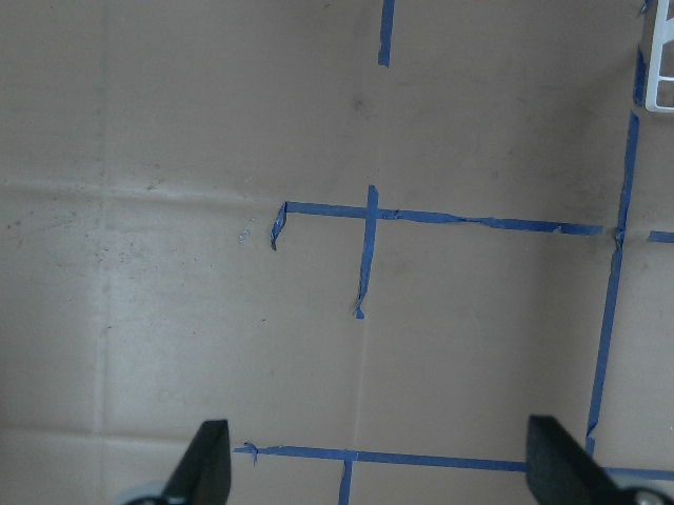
the surface at (301, 440) distance from lens ... 48.7 centimeters
the surface at (516, 331) depth estimate ... 47.8 centimeters
the surface at (248, 218) z distance from camera ... 46.2 centimeters
depth of the surface at (60, 177) ... 45.4 centimeters
measured depth of the surface at (368, 319) ... 47.4 centimeters
